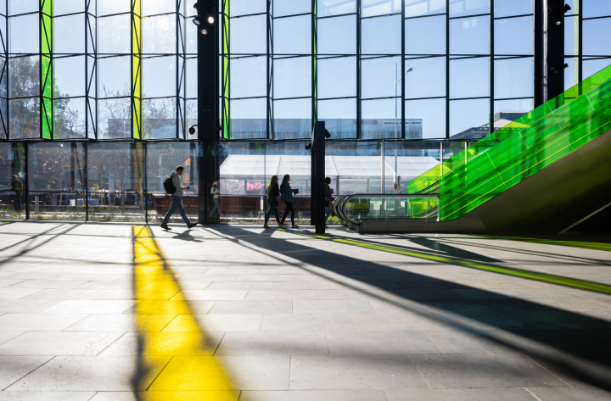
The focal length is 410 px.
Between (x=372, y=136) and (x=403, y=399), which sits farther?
(x=372, y=136)

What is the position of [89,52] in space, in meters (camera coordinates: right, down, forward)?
(-8.33, -5.70, 15.78)

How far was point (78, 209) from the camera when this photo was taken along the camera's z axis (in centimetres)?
1587

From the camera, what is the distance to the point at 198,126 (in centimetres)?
1406

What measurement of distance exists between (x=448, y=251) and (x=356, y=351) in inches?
213

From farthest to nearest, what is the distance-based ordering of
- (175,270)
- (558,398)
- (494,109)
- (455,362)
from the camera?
(494,109) → (175,270) → (455,362) → (558,398)

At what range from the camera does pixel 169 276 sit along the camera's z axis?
543cm

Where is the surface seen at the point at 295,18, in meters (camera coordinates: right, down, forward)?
(-0.36, -6.76, 15.15)

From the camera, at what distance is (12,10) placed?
16.3m

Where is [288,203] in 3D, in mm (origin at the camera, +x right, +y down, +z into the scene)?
(-568, 111, 13344)

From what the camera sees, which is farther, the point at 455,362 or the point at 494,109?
the point at 494,109

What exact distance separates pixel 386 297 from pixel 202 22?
12.3m

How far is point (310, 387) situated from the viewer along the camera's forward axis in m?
2.25

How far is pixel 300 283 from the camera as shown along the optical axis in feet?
16.3

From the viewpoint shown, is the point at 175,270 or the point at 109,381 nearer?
the point at 109,381

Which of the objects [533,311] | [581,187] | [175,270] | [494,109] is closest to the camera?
[533,311]

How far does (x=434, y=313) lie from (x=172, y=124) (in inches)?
536

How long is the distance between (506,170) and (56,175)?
15990 mm

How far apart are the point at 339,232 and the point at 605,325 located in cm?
840

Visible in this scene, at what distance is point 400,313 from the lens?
367 cm

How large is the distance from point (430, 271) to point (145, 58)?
14.2m

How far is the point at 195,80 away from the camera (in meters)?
15.2

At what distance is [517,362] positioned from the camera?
2.58 meters
